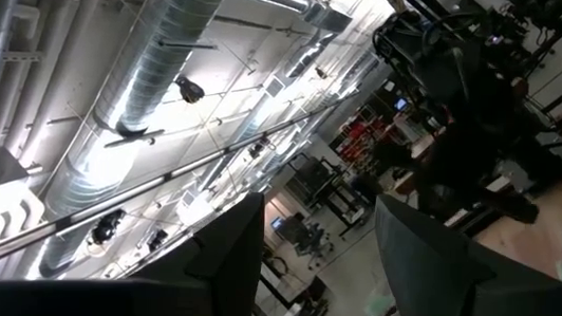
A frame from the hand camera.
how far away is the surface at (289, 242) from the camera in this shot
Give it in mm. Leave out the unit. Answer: 5222
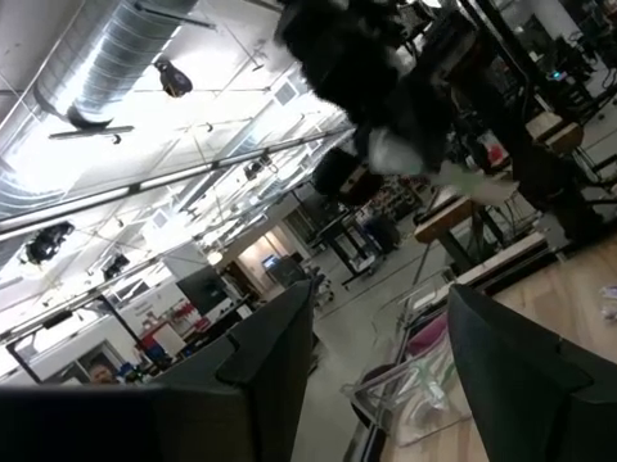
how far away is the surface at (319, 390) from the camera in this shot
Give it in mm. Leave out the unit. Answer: 3686
